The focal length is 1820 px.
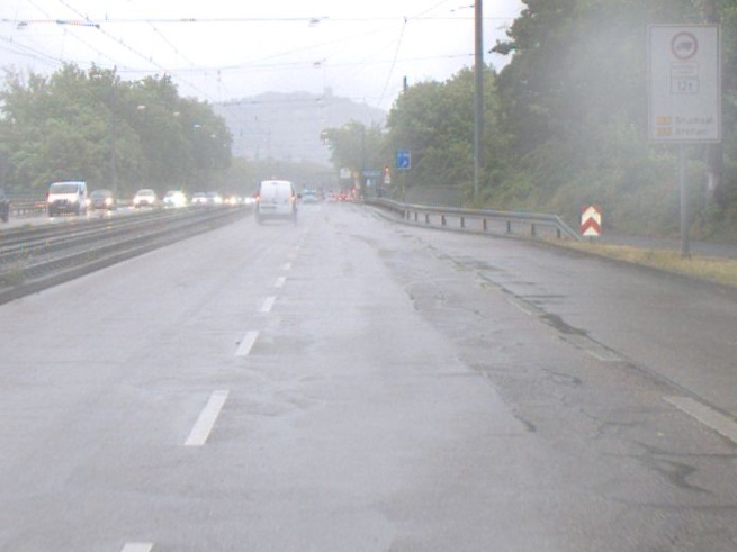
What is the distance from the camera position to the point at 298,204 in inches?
2993

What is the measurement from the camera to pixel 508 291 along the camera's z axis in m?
27.4

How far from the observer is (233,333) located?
756 inches

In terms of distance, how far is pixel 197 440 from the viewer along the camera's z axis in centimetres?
1130

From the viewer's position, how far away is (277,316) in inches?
870

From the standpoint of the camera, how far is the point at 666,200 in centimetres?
5398

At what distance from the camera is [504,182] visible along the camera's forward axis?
79.3 meters
